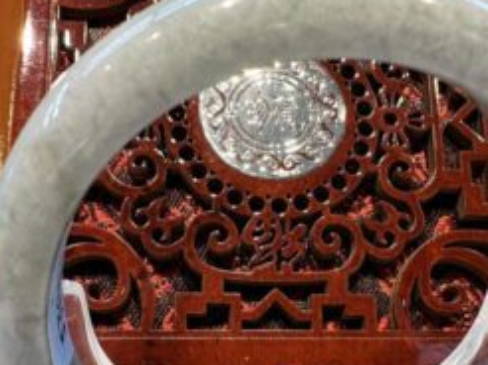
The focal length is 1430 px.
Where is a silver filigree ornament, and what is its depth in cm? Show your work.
Position in the image: (274, 120)
Endpoints: (203, 125), (346, 112)
Size in the image = sqrt((346 - 203)^2 + (125 - 112)^2) = 144 px
Real size ≈ 2.3 cm
Depth = focal length * real size / size in the image = 1430 * 2.3 / 144 = 22.8 cm
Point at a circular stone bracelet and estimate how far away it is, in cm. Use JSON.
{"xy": [292, 34], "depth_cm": 15.4}
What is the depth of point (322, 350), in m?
0.22
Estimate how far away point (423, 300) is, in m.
0.22
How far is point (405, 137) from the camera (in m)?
0.23
